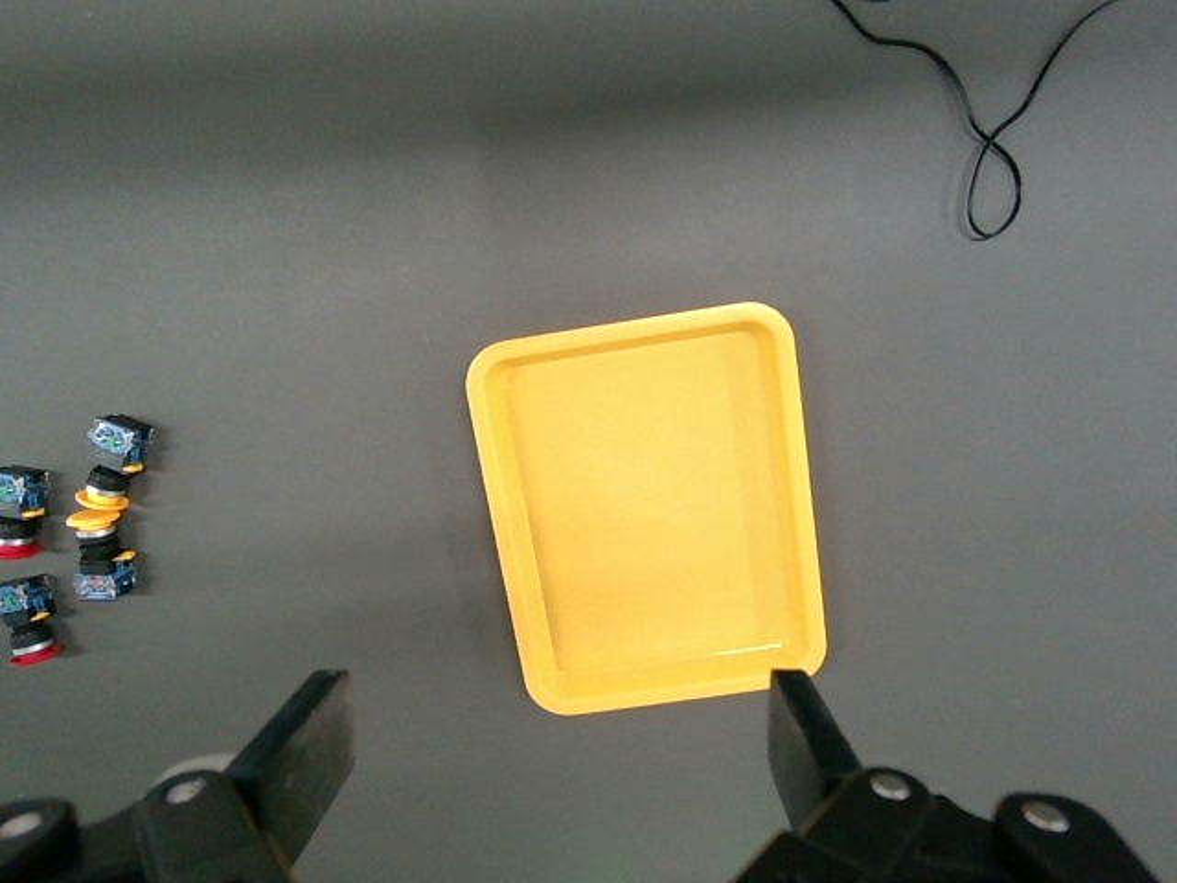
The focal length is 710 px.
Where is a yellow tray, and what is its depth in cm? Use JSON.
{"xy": [644, 442], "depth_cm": 61.2}
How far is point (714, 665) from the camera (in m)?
0.64
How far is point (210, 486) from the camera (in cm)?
63.7
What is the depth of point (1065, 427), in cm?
59.9
